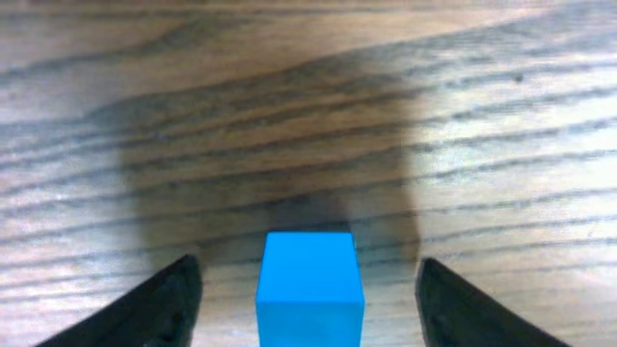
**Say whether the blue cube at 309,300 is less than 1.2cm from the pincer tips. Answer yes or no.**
No

